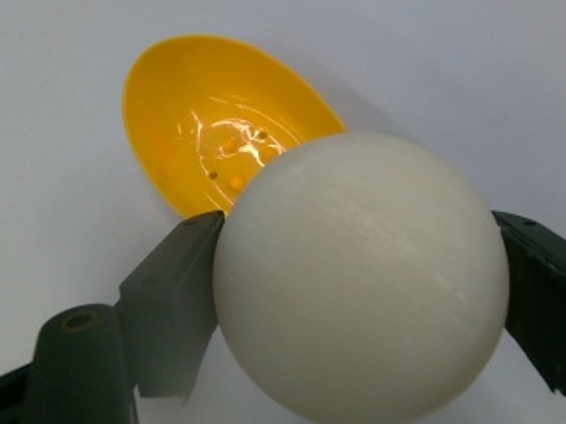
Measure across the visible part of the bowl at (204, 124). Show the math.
Physical span ≈ 7.5 cm
Edge pixels: (140, 164), (280, 64)
Span in the image = √((280 − 140)² + (164 − 64)²) = 172 px
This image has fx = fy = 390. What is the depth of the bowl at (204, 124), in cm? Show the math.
Distance from the camera = focal length × physical span / span in the image = 390 × 7.5 / 172 = 17.0 cm
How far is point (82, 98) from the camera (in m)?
0.236
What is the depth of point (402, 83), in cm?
22.1
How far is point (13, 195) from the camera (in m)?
0.221
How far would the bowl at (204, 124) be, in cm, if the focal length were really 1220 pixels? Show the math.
Distance from the camera = focal length × physical span / span in the image = 1220 × 7.5 / 172 = 53.2 cm
